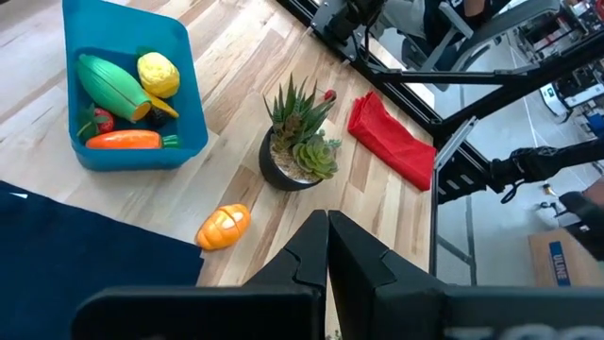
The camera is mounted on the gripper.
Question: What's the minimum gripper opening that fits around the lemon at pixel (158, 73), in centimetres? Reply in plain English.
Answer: A grasp on the lemon at pixel (158, 73) requires a jaw opening of about 4.4 centimetres.

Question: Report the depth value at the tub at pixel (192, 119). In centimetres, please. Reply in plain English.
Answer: The tub at pixel (192, 119) has a depth from the camera of 36.4 centimetres.

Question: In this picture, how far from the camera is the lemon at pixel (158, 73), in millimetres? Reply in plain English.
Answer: The lemon at pixel (158, 73) is at a depth of 362 millimetres.

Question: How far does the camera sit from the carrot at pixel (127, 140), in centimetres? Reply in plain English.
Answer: Along the camera's viewing axis, the carrot at pixel (127, 140) is 31.9 centimetres out.

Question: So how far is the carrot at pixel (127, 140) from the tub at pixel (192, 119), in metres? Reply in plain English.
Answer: From the carrot at pixel (127, 140) to the tub at pixel (192, 119) it is 0.075 metres.

